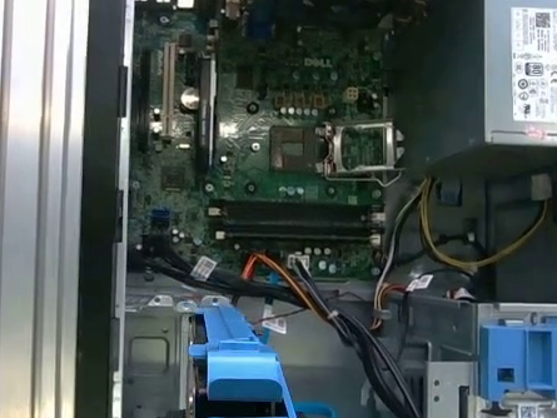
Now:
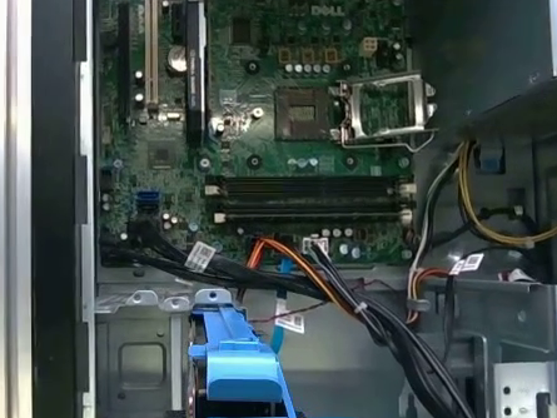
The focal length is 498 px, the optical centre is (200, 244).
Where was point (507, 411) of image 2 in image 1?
[436, 398]
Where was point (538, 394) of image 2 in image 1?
[460, 387]
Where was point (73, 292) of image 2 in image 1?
[110, 294]
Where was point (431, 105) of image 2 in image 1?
[400, 148]
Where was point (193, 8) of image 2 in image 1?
[207, 62]
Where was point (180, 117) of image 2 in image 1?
[190, 147]
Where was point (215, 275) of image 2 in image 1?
[216, 284]
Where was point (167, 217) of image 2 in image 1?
[175, 232]
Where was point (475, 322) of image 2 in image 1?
[424, 330]
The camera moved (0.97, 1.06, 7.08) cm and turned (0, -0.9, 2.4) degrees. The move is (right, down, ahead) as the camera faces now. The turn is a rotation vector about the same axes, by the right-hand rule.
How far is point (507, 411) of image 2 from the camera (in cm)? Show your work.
In image 1: (436, 398)
Lens distortion: small
Corrected for the turn = (436, 398) rotated by (0, 0.9, -2.4) degrees = (452, 389)
Disparity in x = 452 - 507 = -55 px
Pixels from centre = 452 - 200 = 252 px
Depth = (focal length * move right - pixels from centre * move ahead) / disparity = (498 * 0.97 - 252 * 7.08) / (-55) = (483.06 - 1784.16) / (-55) = -1301.1 / (-55) = 23.7 cm
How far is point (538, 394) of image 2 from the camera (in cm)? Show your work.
In image 1: (460, 387)
Lens distortion: small
Corrected for the turn = (460, 387) rotated by (0, 0.9, -2.4) degrees = (476, 377)
Disparity in x = 476 - 538 = -62 px
Pixels from centre = 476 - 200 = 276 px
Depth = (focal length * move right - pixels from centre * move ahead) / disparity = (498 * 0.97 - 276 * 7.08) / (-62) = (483.06 - 1954.08) / (-62) = -1471.02 / (-62) = 23.7 cm
